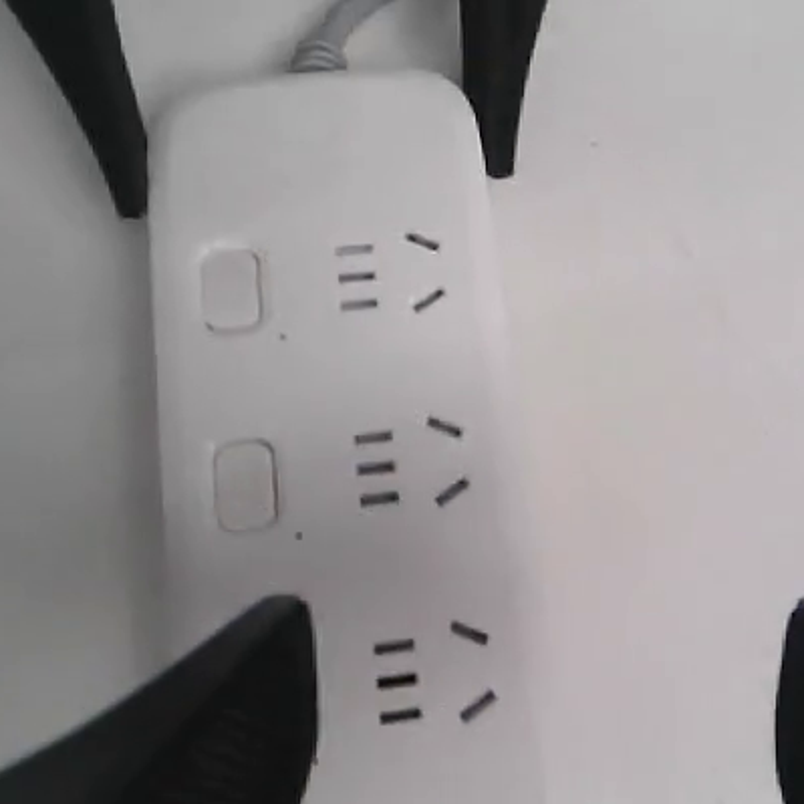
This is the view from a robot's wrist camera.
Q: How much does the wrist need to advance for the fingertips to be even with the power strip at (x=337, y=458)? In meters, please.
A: ~0.083 m
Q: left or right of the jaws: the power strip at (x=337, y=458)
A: left
